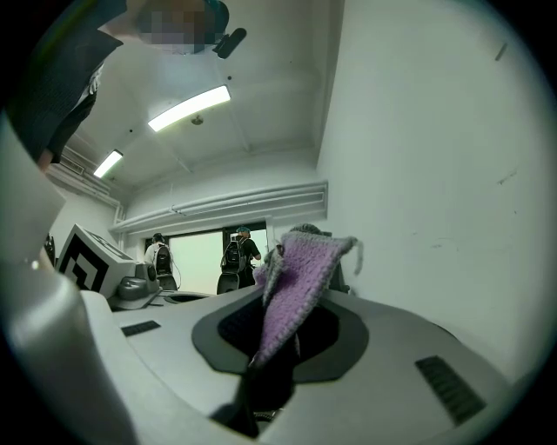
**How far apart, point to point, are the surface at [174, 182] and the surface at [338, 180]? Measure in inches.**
129.8 in.

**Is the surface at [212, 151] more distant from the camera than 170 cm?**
Yes.

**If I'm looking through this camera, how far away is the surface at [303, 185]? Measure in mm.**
1785 mm.

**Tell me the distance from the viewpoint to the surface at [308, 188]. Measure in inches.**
73.8 in.

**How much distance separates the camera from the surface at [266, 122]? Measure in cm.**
196.5 cm.

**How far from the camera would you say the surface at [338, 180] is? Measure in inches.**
56.4 in.

